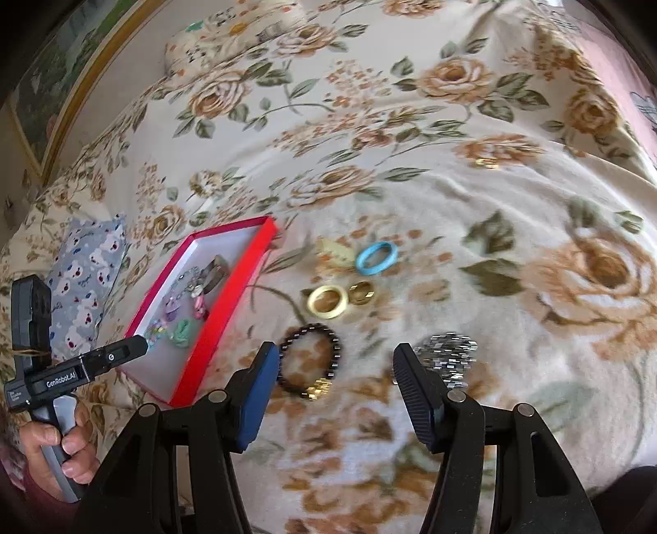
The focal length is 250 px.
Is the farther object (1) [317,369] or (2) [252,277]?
(2) [252,277]

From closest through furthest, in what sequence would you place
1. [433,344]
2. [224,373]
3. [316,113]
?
1. [433,344]
2. [224,373]
3. [316,113]

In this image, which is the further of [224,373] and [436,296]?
[224,373]

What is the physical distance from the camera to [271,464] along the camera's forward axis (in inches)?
5.57

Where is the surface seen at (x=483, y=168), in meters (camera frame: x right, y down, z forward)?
(0.195, -0.148, 0.263)

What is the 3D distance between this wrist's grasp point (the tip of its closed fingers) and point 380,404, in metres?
0.05

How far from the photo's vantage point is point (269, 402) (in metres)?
0.18

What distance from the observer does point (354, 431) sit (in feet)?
0.46

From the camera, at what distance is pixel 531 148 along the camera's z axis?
25.7 centimetres

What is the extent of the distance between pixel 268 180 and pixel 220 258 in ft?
0.80

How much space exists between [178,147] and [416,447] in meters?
0.78

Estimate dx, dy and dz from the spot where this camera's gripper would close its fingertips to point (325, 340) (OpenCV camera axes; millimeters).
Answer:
(-7, 12, 74)

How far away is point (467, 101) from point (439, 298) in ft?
1.66

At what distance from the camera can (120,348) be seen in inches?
5.84

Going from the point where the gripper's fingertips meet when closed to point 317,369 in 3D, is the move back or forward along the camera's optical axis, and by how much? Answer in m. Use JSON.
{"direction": "forward", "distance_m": 0.057}

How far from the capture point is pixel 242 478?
140mm

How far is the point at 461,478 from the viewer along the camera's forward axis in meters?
0.04

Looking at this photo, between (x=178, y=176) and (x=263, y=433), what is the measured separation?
689mm

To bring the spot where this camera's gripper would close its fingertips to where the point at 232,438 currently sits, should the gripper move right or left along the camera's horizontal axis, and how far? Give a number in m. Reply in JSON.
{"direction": "left", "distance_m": 0.032}

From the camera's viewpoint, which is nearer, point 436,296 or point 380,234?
point 436,296

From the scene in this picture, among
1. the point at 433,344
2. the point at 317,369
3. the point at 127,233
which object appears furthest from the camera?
the point at 127,233

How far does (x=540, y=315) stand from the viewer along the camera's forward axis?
133 millimetres

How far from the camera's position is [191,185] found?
578mm

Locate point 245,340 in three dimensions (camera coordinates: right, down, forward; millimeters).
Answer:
(-89, 59, 241)

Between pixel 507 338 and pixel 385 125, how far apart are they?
18.89 inches

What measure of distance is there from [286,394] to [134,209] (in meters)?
0.83

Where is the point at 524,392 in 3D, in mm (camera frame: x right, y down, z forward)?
(116, 67, 110)
